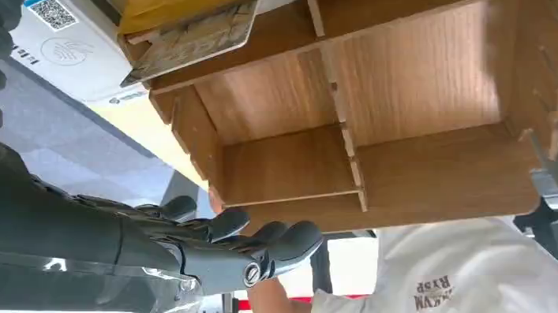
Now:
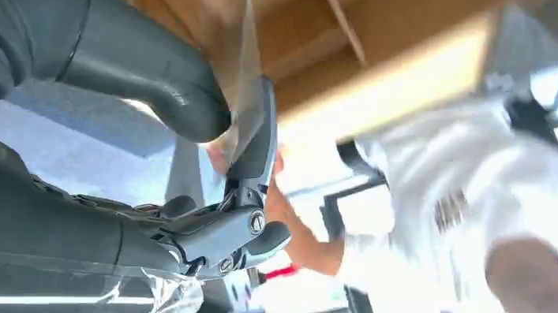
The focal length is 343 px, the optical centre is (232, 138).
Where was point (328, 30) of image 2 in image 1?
[340, 175]
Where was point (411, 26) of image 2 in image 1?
[418, 189]
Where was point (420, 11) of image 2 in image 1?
[429, 177]
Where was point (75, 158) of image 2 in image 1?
[84, 146]
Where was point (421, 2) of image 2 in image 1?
[433, 168]
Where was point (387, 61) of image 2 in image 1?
[387, 217]
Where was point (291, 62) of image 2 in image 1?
[299, 195]
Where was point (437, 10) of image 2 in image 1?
[445, 182]
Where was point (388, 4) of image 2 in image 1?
[402, 158]
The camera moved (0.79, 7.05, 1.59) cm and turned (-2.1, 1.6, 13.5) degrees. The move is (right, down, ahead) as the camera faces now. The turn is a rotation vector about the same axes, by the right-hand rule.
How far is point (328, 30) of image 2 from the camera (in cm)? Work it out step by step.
Match in image 1: (340, 175)
Lens distortion: small
With the camera's turn undone = (340, 175) rotated by (2.1, -1.6, -13.5) degrees = (334, 137)
Shift in y = 137 - 30 = 107 px
Pixels from centre = 137 - 138 = -1 px
Depth = (focal length * move down - pixels from centre * move ahead) / shift = (343 * 7.05 - (-1) * 1.59) / 107 = (2418.15 - (-1.59)) / 107 = 2419.74 / 107 = 22.6 cm
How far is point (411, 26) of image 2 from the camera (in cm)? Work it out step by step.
Match in image 1: (418, 189)
Lens distortion: small
With the camera's turn undone = (418, 189) rotated by (2.1, -1.6, -13.5) degrees = (411, 133)
Shift in y = 133 - 26 = 107 px
Pixels from centre = 133 - 138 = -5 px
Depth = (focal length * move down - pixels from centre * move ahead) / shift = (343 * 7.05 - (-5) * 1.59) / 107 = (2418.15 - (-7.95)) / 107 = 2426.1 / 107 = 22.7 cm
